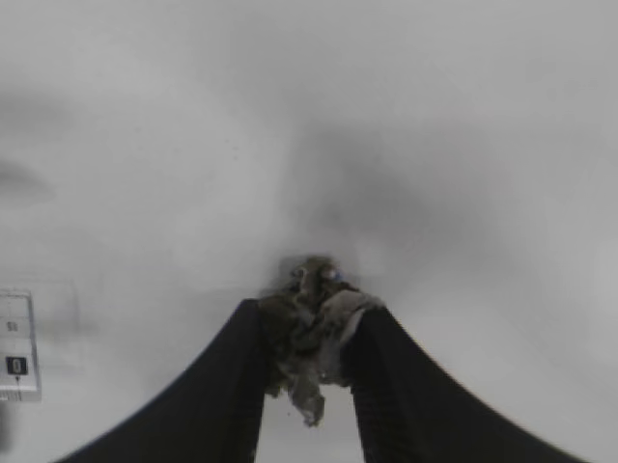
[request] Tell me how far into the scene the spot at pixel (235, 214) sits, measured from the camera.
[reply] 0.119 m
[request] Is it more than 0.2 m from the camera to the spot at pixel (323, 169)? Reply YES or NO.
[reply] NO
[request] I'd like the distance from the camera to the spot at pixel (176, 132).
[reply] 0.113 m
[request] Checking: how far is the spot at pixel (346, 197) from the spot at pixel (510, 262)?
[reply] 0.047 m
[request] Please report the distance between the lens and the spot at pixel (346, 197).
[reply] 0.119 m
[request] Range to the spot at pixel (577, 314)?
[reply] 0.129 m
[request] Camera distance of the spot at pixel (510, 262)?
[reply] 0.125 m
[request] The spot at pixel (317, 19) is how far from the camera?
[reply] 0.108 m
